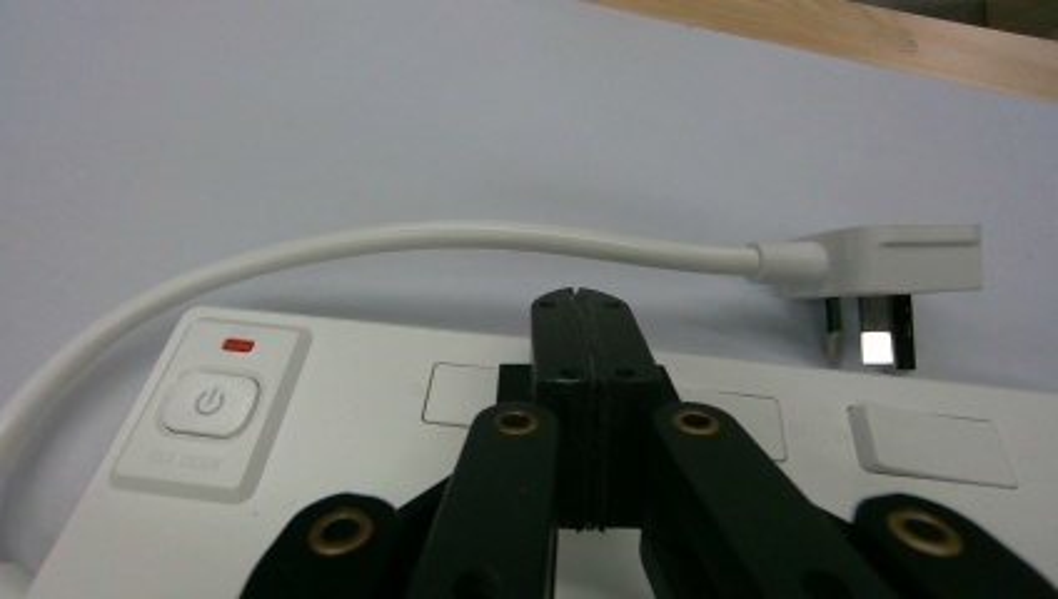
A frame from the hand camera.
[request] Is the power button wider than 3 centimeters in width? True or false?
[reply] false
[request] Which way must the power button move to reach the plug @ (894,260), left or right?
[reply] right
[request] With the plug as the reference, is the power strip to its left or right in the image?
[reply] left
